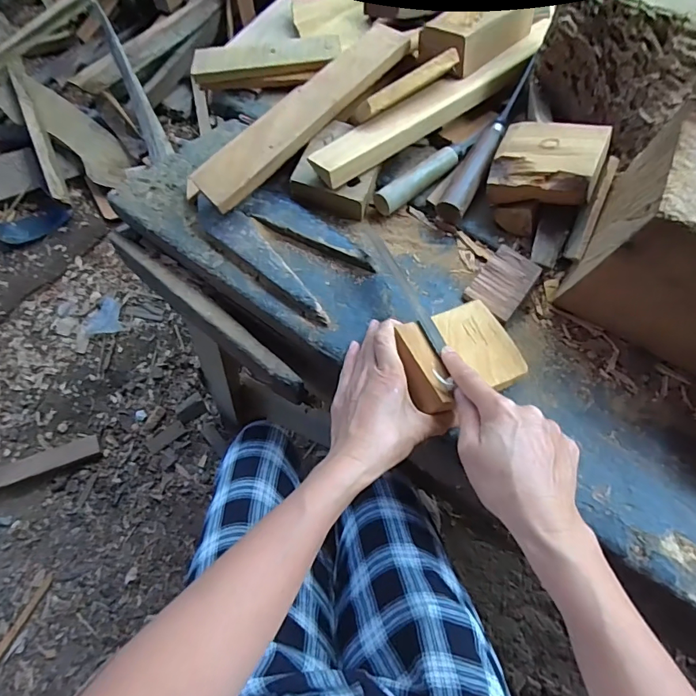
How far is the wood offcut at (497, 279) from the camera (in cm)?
47.8
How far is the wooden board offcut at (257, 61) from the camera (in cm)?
61.7
